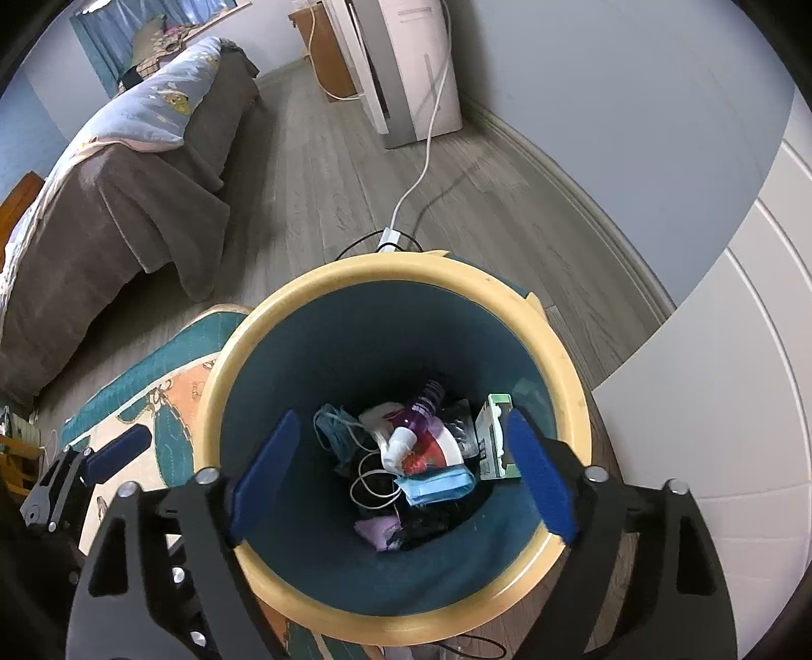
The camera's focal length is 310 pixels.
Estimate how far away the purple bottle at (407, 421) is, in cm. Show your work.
Actual span ~ 3.1 cm
Edge pixels: (397, 416), (424, 431)
Apparent span = sqrt((424 - 397)**2 + (431 - 416)**2) = 31 px
Depth = focal length * actual span / apparent span = 310 * 3.1 / 31 = 31.0 cm
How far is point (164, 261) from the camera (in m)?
0.535
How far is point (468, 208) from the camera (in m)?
0.593
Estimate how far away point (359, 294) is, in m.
0.235
